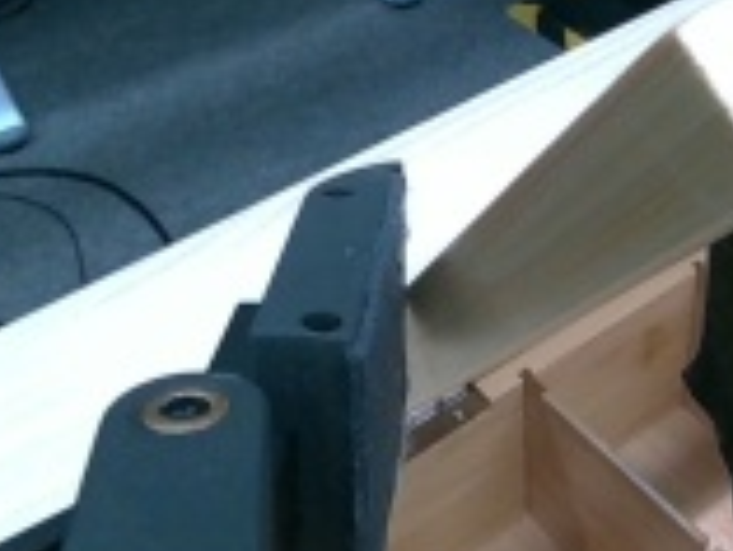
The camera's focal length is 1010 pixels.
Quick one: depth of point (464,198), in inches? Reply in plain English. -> Point (464,198) sits 18.3 inches from the camera.
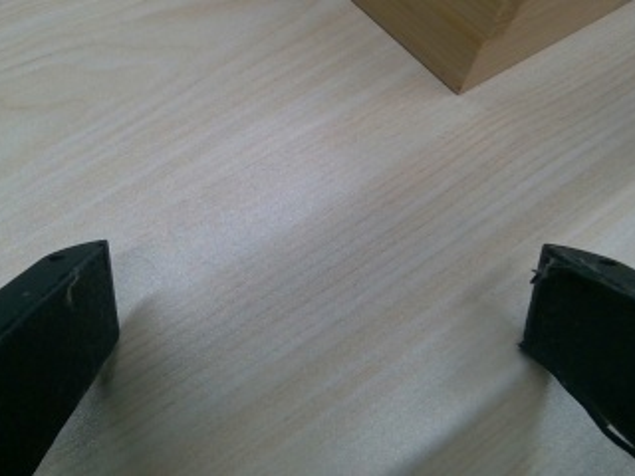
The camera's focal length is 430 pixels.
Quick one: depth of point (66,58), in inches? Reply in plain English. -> Point (66,58) sits 5.2 inches from the camera.
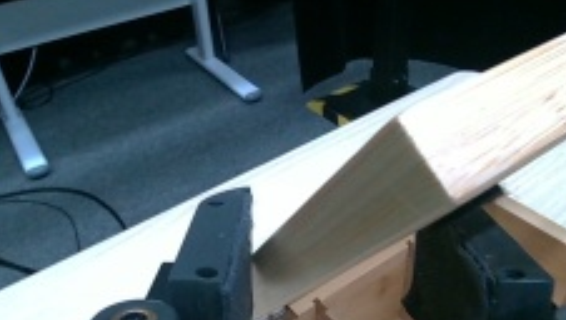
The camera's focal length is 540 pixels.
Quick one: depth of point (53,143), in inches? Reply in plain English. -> Point (53,143) sits 69.9 inches from the camera.
